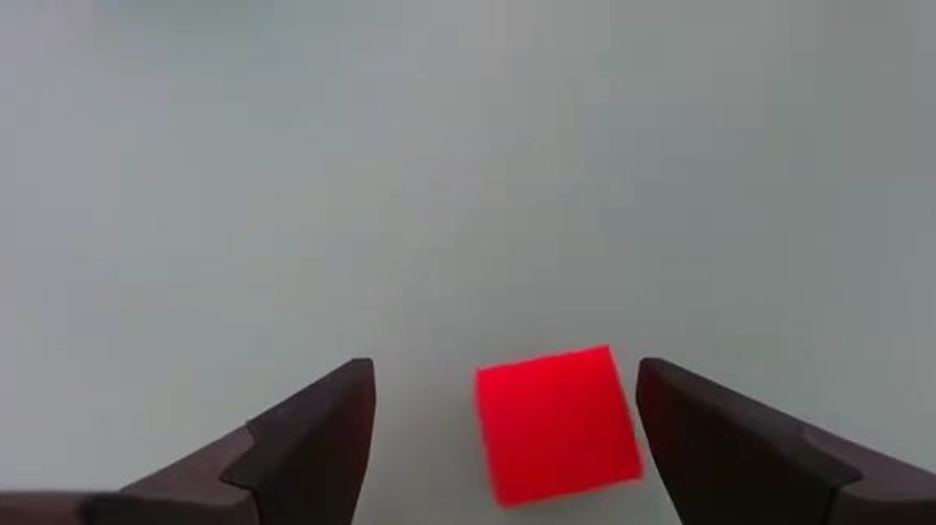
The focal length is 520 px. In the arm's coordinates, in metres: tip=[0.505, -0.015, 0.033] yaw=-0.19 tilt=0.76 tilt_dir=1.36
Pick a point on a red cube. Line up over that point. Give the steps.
Red cube: at (559, 425)
Where the gripper would land: (506, 385)
Error right in the picture: about 0.011 m
Error up in the picture: about -0.008 m
Picture right, in the arm's axes = (cos(yaw), sin(yaw)) = (cos(-0.19), sin(-0.19)) = (0.982, -0.189)
Picture up, in the arm's axes = (-sin(yaw), cos(yaw)) = (0.189, 0.982)
Move = error right * picture right + error up * picture up = 0.011 * (0.982, -0.189) + (-0.008) * (0.189, 0.982) = (0.009, -0.010) m
New position = tip + move = (0.505, -0.015) + (0.009, -0.010) = (0.514, -0.025) m
Length of the move = sqrt(0.009^2 + (-0.010)^2) = 0.013 m
Lined up before moving (within 0.02 m)? 0.013 < 0.02, so yes
